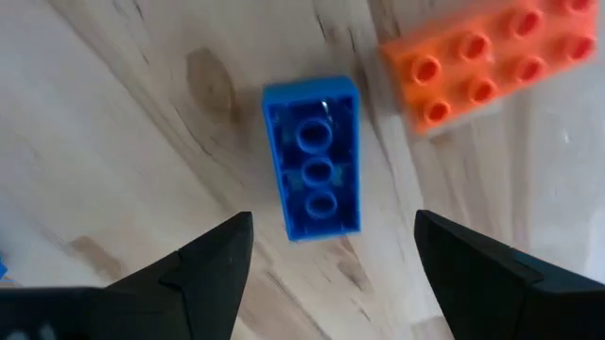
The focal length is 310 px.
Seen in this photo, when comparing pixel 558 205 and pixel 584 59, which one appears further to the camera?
pixel 558 205

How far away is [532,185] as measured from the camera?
0.530ft

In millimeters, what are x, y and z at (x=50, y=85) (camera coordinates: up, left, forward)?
(33, 99, 116)

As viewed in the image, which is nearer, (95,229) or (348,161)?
(348,161)

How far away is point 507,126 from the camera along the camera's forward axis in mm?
141

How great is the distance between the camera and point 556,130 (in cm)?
14.4

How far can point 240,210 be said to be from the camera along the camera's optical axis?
0.508 feet

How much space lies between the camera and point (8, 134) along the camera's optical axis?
0.125 metres

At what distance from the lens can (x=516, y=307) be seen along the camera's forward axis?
6.1 cm

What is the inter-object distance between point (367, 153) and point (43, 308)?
124mm

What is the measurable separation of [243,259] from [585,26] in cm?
13.4

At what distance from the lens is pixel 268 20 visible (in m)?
0.110

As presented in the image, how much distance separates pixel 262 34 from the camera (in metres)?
0.112

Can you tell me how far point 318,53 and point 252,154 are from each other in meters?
0.052

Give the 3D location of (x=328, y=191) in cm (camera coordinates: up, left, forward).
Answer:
(-0.8, -0.8, 12.3)

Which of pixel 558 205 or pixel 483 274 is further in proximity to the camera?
pixel 558 205

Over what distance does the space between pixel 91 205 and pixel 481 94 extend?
0.582 feet

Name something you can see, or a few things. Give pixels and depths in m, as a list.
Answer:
- blue block (312, 158): 0.113 m
- orange-red block (487, 61): 0.105 m
